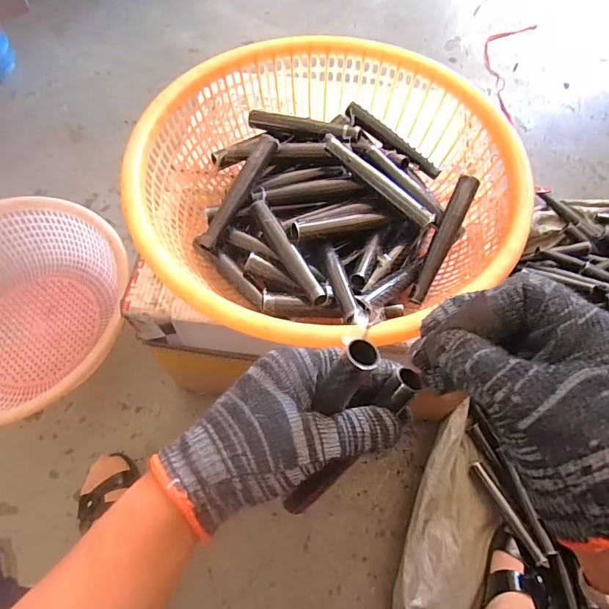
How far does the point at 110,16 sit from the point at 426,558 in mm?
1524

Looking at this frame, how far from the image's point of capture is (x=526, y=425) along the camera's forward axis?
0.613 ft

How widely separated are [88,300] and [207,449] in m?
0.709

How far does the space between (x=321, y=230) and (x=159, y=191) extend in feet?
0.595

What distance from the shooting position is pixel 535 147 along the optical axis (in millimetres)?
1014

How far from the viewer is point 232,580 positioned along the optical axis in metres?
0.627

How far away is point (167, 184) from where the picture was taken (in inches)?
19.20

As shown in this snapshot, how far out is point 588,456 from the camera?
0.176 meters

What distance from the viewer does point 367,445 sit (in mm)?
230

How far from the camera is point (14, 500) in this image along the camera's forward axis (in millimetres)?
672

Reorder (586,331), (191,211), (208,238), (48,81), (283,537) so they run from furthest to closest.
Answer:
(48,81), (283,537), (191,211), (208,238), (586,331)

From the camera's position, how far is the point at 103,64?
1106 mm

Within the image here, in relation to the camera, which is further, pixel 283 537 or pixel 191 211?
pixel 283 537

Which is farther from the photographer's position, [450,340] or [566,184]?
[566,184]

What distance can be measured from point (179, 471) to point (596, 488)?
183mm

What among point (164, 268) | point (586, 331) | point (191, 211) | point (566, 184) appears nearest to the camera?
point (586, 331)

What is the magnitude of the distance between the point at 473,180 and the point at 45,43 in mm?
1254

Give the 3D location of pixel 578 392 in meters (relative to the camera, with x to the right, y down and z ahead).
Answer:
(0.119, 0.038, 0.185)

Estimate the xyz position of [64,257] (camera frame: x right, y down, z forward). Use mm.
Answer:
(-474, -93, 840)

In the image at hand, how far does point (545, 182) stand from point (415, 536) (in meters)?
0.812

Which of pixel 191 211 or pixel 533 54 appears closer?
pixel 191 211

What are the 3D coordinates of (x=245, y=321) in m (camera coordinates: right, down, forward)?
(-0.048, 0.014, 0.348)

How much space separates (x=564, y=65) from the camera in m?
1.133
